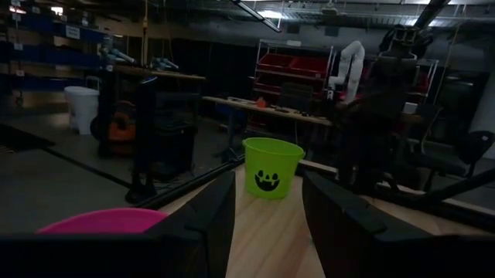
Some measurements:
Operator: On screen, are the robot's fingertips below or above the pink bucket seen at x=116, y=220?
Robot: Above
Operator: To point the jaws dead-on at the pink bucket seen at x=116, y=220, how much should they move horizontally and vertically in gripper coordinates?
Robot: 15.1 centimetres to the left; 11.3 centimetres down
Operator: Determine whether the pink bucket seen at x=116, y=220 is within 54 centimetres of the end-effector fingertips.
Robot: Yes
